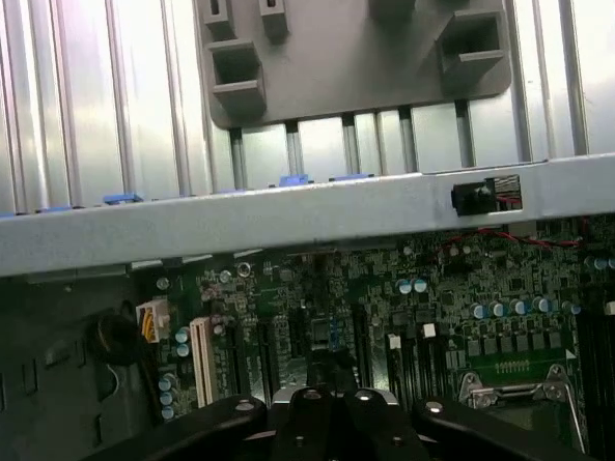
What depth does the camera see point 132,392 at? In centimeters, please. Around 25 cm.
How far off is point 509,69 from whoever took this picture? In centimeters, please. Around 28 cm.
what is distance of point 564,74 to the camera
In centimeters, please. Around 28 cm.
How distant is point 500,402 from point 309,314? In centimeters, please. Around 14 cm.
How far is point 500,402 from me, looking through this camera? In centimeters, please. Around 26 cm.
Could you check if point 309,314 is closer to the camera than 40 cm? Yes.
